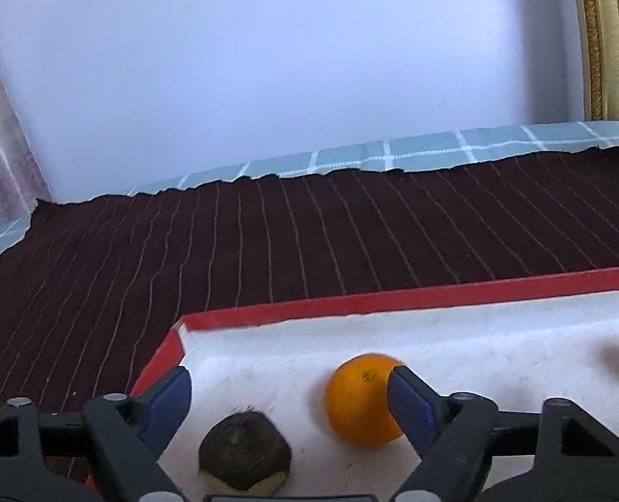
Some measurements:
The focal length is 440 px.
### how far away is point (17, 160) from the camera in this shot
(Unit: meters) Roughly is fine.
0.94 meters

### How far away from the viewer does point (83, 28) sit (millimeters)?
745 millimeters

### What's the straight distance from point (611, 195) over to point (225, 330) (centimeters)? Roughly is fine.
33 centimeters

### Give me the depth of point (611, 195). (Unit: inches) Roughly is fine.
12 inches

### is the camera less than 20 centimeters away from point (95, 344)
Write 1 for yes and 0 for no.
0

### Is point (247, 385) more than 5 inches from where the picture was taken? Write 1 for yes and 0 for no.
1

